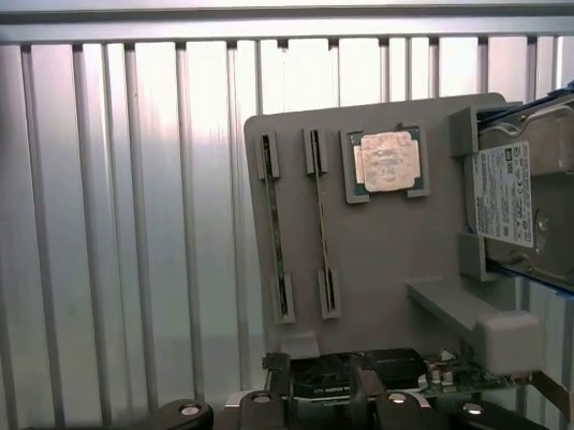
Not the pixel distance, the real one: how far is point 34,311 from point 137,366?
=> Going straight from point 34,311 to point 137,366 covers 3.7 in.
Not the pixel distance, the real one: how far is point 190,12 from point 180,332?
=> Going straight from point 190,12 to point 180,332 covers 10.1 in.
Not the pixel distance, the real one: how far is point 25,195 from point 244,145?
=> Going straight from point 25,195 to point 244,145 covers 7.1 in.
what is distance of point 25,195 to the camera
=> The distance from the camera to point 25,195 is 13.5 in.
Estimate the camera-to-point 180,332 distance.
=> Point 180,332 lies at roughly 13.7 in from the camera.
